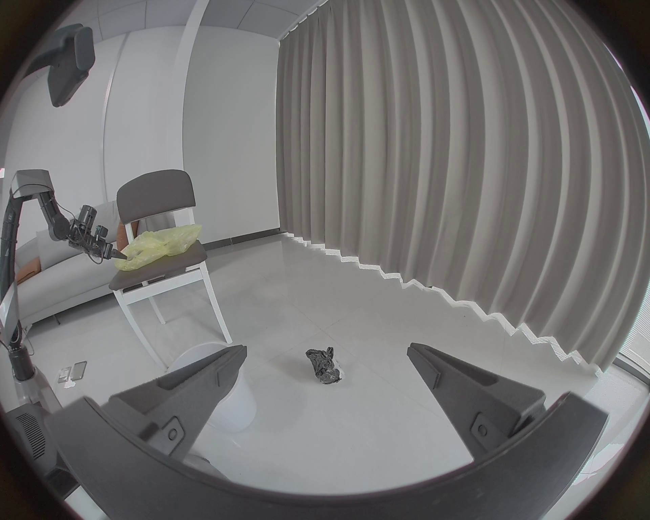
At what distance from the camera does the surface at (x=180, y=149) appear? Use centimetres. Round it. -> Approximately 90 cm.
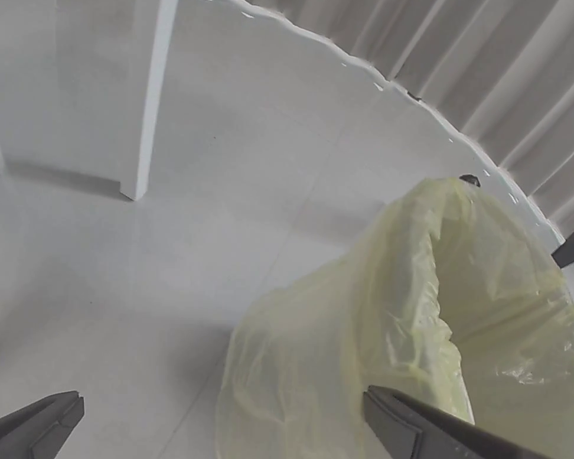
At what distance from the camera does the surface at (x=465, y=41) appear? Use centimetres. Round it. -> Approximately 102 cm.
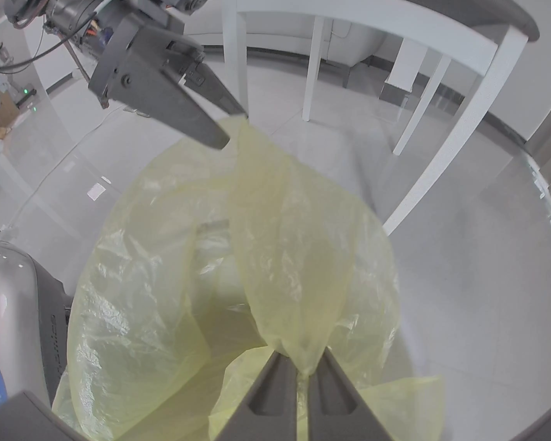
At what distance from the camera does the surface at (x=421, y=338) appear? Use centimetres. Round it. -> Approximately 28 cm.
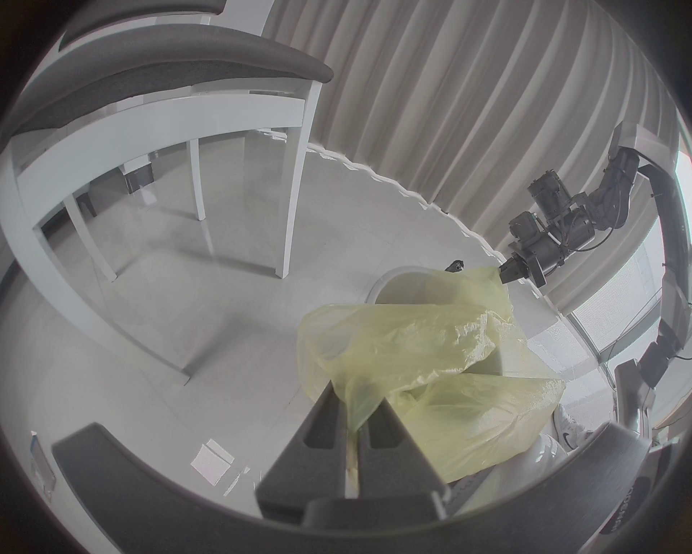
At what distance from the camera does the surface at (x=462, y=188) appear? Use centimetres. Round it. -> Approximately 105 cm.
